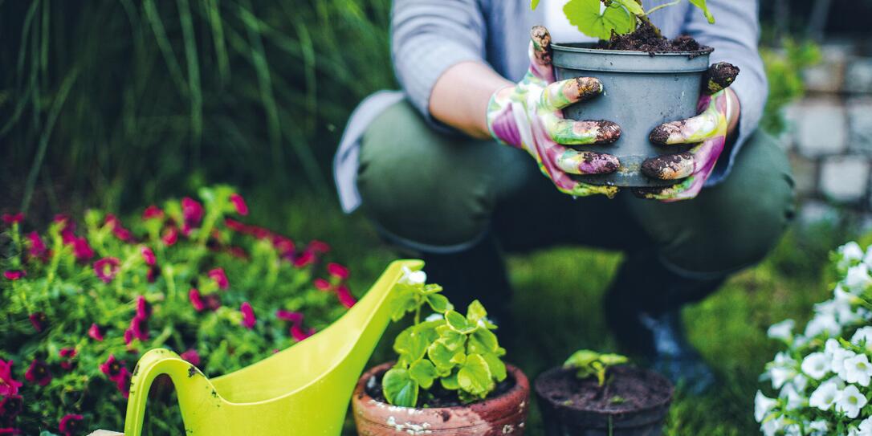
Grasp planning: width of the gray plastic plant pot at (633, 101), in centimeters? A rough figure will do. 12
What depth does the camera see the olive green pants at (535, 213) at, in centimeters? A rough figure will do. 136
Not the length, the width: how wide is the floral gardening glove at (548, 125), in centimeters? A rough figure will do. 9
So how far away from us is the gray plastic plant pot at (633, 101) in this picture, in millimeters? 1012
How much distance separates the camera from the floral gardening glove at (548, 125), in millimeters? 1036
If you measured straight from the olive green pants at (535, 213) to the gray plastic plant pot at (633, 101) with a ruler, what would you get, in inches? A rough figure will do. 14
